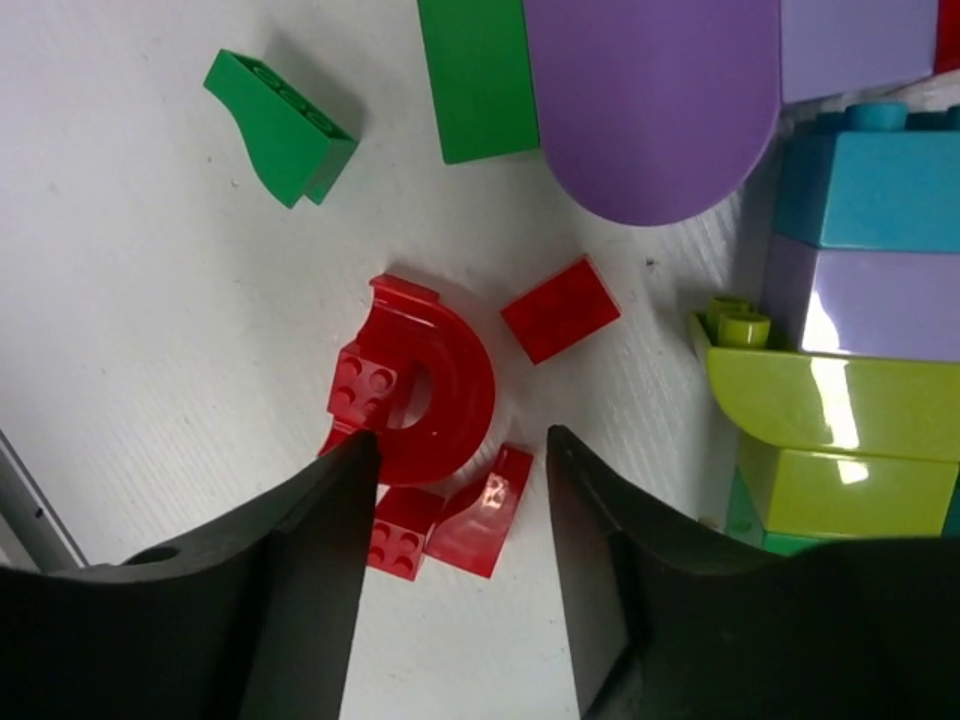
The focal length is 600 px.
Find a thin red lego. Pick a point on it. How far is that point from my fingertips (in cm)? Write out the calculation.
Where the fingertips would meet: pixel (462, 441), depth ~ 14.9 cm
Thin red lego: pixel (567, 306), depth ~ 13.8 cm
Forward = object depth - fingertip depth = 13.8 - 14.9 = -1.1 cm
Right of the fingertips ~ 2.5 cm
Down from the fingertips ~ -3.3 cm
Distance = sqrt(forward**2 + right**2 + down**2) = sqrt((-1.1)**2 + 2.5**2 + (-3.3)**2) = 4.3 cm
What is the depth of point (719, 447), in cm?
14.8
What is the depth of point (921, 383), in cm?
10.4
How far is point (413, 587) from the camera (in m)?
0.183
